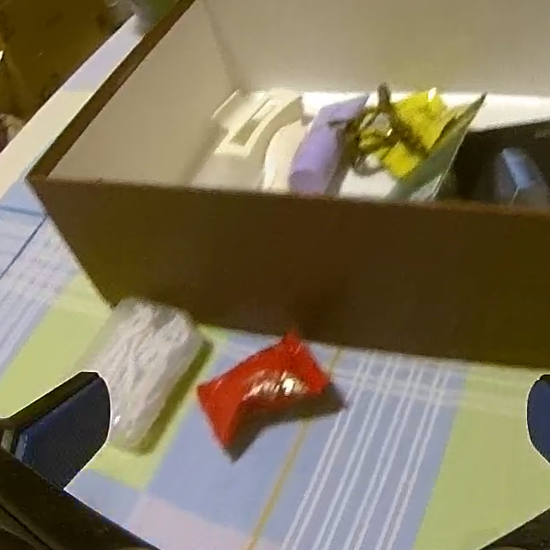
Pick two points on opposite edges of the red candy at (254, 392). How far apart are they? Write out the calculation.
True span ≈ 6.6 cm
Edge pixels: (208, 419), (314, 357)
Apparent span = sqrt((314 - 208)^2 + (419 - 357)^2) = 123 px
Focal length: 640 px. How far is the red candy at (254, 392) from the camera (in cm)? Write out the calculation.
Distance = focal length * true span / apparent span = 640 * 6.6 / 123 = 34.3 cm
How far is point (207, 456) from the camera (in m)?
0.325
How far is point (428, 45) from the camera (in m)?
0.473
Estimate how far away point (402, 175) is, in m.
0.422
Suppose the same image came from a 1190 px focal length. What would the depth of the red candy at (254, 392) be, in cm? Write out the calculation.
Distance = focal length * true span / apparent span = 1190 * 6.6 / 123 = 63.9 cm
